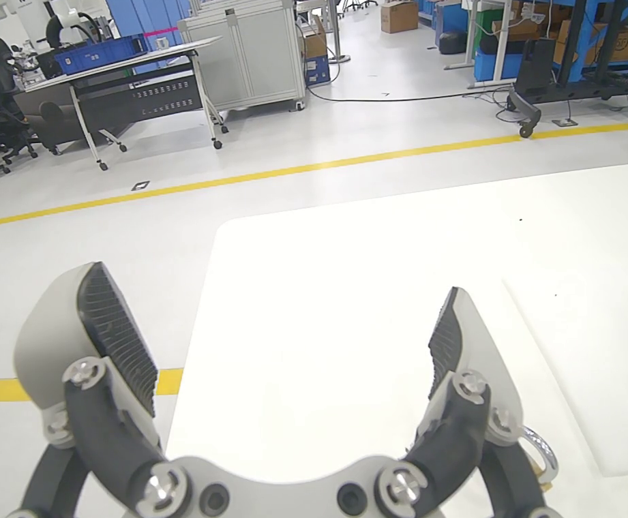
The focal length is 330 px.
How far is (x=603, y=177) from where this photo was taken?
0.469m

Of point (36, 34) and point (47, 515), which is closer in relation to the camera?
point (47, 515)

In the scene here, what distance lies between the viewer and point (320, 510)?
5.5 centimetres

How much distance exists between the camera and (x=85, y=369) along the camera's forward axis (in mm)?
76

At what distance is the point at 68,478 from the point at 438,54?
4.735 m

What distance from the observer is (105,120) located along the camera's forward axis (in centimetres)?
261.3

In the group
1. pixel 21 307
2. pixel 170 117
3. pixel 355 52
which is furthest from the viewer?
pixel 355 52

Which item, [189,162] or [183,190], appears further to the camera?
[189,162]

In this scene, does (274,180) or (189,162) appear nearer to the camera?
(274,180)

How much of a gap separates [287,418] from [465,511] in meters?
0.145

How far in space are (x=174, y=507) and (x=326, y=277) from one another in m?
0.337

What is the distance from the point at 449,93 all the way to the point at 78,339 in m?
3.347

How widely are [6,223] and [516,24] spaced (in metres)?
4.214

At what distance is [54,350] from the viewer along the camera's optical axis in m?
0.079

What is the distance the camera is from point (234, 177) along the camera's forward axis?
7.183ft

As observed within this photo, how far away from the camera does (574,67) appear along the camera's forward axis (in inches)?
92.97

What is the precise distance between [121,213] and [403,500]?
7.495 feet

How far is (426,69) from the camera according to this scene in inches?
136.31

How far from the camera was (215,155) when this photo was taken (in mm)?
2486

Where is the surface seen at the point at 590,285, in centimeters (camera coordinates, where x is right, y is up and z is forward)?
(28.0, -2.7, 33.4)

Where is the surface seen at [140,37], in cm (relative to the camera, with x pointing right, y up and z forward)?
(-138.5, 177.7, 250.8)

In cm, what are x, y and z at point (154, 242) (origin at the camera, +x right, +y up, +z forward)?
(-85.9, 9.2, 170.2)

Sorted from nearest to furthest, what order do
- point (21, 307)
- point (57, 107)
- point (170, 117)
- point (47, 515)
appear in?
point (47, 515)
point (21, 307)
point (57, 107)
point (170, 117)
